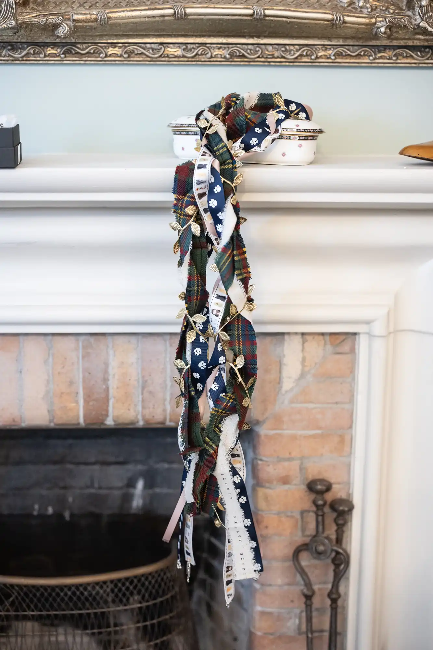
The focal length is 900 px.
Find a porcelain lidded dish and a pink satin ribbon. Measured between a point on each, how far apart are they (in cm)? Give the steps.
Porcelain lidded dish: at (290, 145), depth ≈ 206.0 cm
Pink satin ribbon: at (175, 517), depth ≈ 216.6 cm
Difference across the image ≈ 91.9 cm
Depth difference = 216.6 − 206.0 = 10.6 cm
Total distance = √(difference across the image² + depth difference²) = √(91.9² + 10.6²) = 92.5 cm
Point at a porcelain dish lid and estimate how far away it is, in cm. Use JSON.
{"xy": [301, 127], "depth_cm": 205.5}
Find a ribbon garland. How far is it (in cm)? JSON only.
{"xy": [218, 327], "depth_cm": 199.9}
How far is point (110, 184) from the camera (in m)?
1.970
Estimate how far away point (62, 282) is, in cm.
219.8
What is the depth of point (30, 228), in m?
2.084
